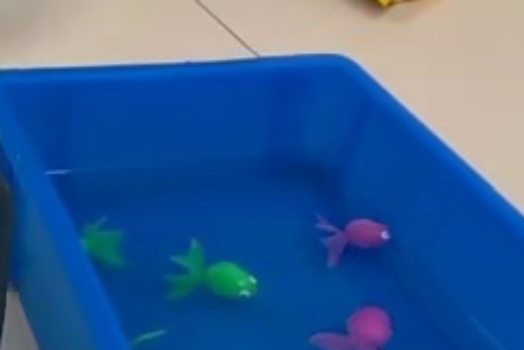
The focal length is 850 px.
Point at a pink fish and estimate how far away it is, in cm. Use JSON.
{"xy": [368, 336], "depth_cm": 33.9}
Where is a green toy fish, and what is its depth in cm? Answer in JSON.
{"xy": [110, 239], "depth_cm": 36.1}
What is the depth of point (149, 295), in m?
0.339
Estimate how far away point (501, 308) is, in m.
0.334
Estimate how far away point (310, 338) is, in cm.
33.8
